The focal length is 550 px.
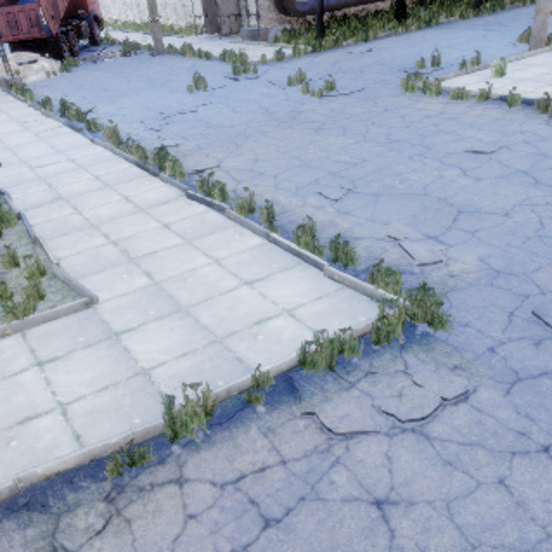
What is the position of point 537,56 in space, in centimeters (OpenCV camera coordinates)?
(850, -687, 2008)

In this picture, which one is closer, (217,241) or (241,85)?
(217,241)

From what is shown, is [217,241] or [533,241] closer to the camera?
[533,241]

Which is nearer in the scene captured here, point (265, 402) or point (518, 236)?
point (265, 402)

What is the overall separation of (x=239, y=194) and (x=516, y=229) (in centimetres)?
514

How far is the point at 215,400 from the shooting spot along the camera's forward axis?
545 centimetres

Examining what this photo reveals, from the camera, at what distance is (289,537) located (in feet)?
13.5

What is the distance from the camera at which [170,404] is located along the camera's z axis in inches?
197

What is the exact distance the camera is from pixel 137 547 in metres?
4.14

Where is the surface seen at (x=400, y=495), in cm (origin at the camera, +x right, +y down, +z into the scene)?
(105, 185, 440)

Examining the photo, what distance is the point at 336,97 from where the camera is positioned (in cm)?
1794

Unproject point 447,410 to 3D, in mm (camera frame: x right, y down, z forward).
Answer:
(1669, 1336, 5285)

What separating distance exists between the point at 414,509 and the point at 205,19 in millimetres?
35418

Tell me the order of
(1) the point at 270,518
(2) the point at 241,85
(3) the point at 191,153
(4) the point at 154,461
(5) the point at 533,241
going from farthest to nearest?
(2) the point at 241,85 > (3) the point at 191,153 > (5) the point at 533,241 > (4) the point at 154,461 > (1) the point at 270,518

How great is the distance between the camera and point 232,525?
168 inches

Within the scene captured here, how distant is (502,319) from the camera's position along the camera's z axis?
6.62m

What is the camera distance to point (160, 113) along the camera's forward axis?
1868 cm

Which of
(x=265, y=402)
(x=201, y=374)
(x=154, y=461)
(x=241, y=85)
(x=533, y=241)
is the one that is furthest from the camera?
(x=241, y=85)

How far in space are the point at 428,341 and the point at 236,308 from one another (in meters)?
2.53

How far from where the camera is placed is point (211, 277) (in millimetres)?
8299

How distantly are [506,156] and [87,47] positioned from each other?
3351cm

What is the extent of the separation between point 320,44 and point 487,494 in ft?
80.0

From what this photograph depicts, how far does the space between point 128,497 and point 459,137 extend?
11148mm
